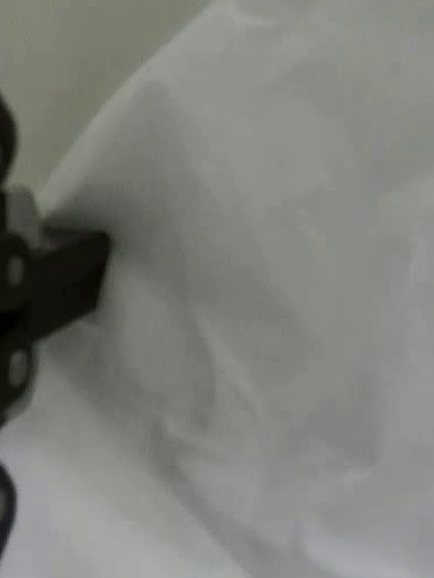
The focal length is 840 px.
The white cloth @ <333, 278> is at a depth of 16.8 cm.
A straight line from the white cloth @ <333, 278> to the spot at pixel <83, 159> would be 5.6 cm long.
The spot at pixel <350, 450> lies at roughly 17.2 cm from the camera.
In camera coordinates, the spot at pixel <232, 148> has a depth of 16.7 cm.
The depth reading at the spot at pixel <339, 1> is 16.7 cm.
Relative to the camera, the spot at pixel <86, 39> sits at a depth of 18.0 cm.
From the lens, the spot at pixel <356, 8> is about 16.6 cm away.
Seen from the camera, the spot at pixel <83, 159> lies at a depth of 17.2 cm.
